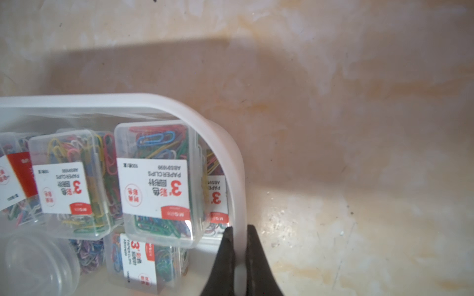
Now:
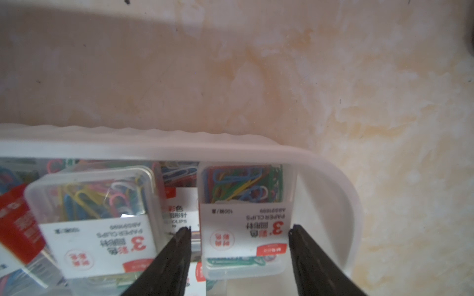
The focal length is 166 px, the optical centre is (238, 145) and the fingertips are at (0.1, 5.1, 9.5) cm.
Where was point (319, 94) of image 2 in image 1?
[318, 49]
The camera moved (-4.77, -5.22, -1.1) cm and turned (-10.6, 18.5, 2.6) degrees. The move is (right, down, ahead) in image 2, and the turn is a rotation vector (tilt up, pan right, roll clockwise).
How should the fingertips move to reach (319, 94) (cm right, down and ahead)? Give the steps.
In image 1: (318, 49)
Lens distortion: small
With the camera's turn undone = (318, 49) rotated by (10.6, -18.5, -2.6) degrees = (260, 12)
Disparity in y = 12 − 94 = -82 px
Pixels from centre = 12 − 145 = -133 px
Depth = (focal length × move down − pixels from centre × move ahead) ÷ disparity = (166 × (-5.22) − (-133) × (-1.1)) ÷ (-82) = (-866.52 − 146.3) ÷ (-82) = -1012.82 ÷ (-82) = 12.4 cm
Right of the camera ≈ 6.0 cm
Down from the camera ≈ -3.5 cm
From the fingertips = (right, down, depth) − fingertips = (6.0, -3.5, 12.4) − (0.1, 5.1, 9.5) = (5.9, -8.6, 2.9) cm
Between the fingers? no
